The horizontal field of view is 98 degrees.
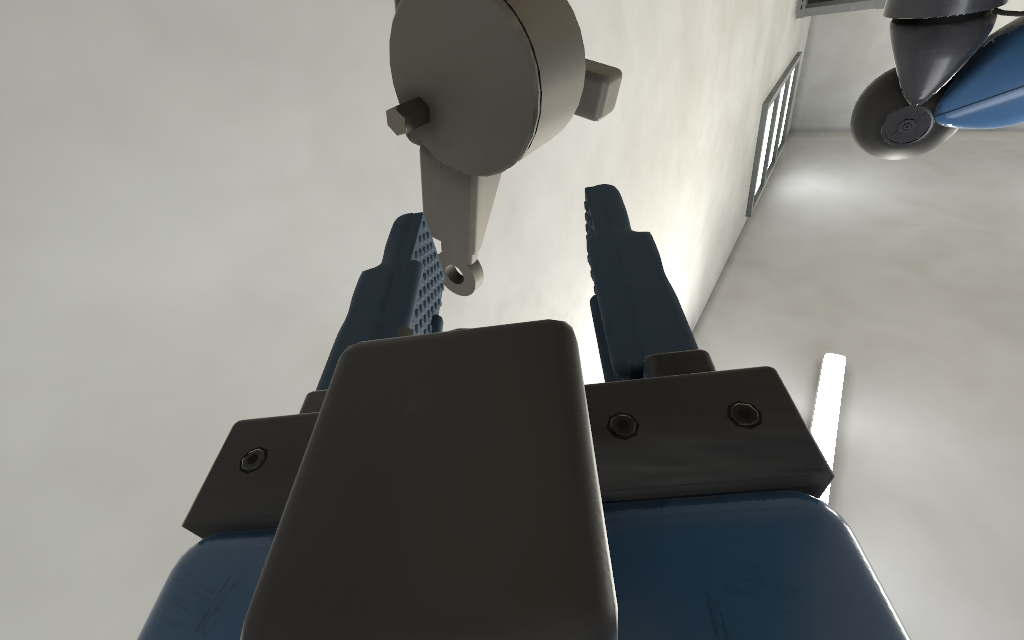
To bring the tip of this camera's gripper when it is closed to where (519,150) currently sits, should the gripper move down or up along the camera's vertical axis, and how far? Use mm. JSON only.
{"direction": "up", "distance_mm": 26}

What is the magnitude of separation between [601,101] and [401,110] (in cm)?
11.2

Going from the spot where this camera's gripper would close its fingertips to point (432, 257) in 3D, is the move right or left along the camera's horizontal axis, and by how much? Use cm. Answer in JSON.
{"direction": "left", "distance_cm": 2.6}

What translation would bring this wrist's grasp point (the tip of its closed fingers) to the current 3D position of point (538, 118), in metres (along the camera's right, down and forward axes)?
(0.009, -0.033, -0.016)

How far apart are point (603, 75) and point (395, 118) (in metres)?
0.11

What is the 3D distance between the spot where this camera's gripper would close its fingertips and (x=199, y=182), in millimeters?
299

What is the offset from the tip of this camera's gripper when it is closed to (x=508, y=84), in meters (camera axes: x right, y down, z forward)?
(0.000, -0.042, -0.020)

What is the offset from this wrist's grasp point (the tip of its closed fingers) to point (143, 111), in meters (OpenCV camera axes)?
(-0.243, -0.108, 0.141)

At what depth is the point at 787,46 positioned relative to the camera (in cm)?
273.0

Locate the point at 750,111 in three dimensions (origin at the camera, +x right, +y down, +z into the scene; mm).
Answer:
(1150, -1005, 2163)

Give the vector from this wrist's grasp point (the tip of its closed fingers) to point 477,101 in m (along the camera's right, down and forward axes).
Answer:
(-0.010, -0.041, -0.011)

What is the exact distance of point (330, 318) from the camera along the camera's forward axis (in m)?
0.45

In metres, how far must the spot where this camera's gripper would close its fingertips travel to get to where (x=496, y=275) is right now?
0.53

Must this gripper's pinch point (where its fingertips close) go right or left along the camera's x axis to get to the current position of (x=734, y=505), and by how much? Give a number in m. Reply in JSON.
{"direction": "right", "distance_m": 0.030}

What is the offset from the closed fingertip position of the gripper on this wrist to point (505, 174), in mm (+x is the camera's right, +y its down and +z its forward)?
(-8, -179, 487)

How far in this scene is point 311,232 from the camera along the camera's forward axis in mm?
414

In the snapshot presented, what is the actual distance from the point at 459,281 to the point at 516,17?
0.12 meters

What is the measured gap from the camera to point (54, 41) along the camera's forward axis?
258 mm

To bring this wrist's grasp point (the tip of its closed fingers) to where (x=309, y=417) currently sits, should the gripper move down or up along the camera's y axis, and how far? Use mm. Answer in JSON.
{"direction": "down", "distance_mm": 47}

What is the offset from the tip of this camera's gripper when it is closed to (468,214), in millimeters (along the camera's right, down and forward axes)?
(-17, -15, 33)
